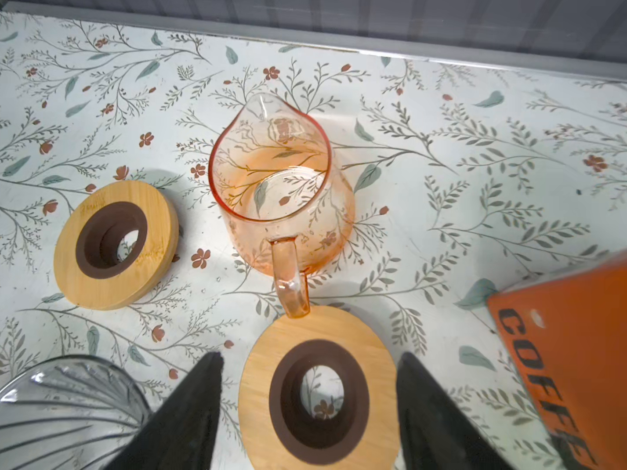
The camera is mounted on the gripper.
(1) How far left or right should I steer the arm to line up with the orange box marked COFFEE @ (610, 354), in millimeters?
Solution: 128 mm to the right
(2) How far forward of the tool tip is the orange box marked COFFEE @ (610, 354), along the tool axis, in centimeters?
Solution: 2.1 cm
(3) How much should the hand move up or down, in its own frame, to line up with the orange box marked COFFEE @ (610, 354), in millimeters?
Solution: 23 mm down
